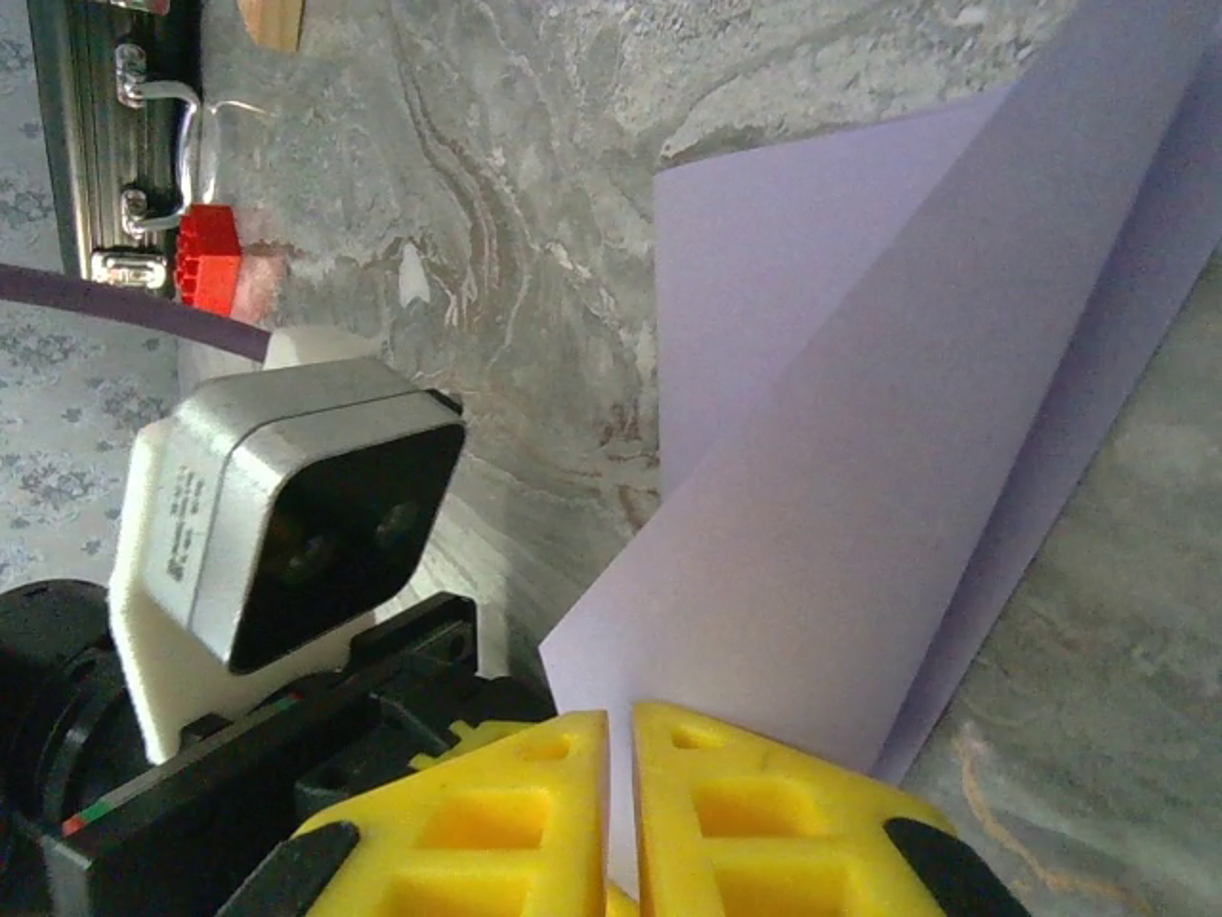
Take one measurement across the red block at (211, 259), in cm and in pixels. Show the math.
Physical size ≈ 3.0 cm
Opposite edges: (178, 259), (241, 259)
Size in the image = 241 - 178 = 63 px
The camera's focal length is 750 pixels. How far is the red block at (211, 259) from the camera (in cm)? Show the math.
Depth = focal length × physical size / size in the image = 750 × 3.0 / 63 = 35.7 cm
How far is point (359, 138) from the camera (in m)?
0.230
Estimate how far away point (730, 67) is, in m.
0.109
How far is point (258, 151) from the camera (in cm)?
32.8
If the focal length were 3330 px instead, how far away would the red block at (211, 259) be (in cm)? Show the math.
Depth = focal length × physical size / size in the image = 3330 × 3.0 / 63 = 158.6 cm
